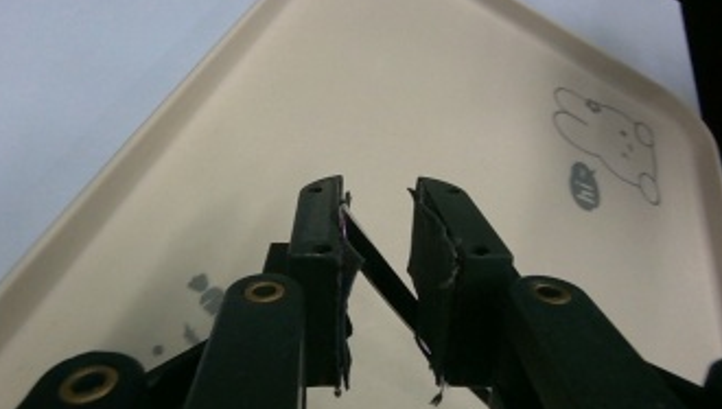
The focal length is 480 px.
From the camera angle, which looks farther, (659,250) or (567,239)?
(659,250)

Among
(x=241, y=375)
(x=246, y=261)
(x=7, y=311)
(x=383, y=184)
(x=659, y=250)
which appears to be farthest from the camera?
(x=659, y=250)

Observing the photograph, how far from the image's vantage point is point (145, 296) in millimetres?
135

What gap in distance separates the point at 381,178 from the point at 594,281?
0.106 m

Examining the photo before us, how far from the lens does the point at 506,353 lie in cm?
7.8

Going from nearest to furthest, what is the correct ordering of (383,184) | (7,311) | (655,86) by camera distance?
(7,311) → (383,184) → (655,86)

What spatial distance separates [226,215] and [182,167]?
0.023 m

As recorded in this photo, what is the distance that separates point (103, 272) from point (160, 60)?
0.306 feet

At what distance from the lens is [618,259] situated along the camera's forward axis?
228mm

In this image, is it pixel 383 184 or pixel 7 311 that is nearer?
pixel 7 311

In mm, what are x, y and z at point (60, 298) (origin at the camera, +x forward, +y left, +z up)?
(125, 82, -26)

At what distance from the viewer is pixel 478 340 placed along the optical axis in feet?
0.266

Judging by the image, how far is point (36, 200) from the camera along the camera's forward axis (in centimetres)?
13.9

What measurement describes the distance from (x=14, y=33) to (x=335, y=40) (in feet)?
0.433

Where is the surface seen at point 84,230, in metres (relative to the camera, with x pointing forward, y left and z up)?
(0.133, 0.080, -0.008)

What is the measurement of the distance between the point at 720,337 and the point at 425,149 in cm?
16.3

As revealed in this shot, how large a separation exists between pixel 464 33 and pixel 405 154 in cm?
11.2

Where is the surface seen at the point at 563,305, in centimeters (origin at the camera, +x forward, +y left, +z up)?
(7.1, -2.9, -1.5)

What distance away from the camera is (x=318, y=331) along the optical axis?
7.9 cm

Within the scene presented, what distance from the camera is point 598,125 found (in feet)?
0.925

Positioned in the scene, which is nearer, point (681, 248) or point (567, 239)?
point (567, 239)

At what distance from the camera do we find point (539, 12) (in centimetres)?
33.4

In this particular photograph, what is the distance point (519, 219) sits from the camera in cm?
21.5
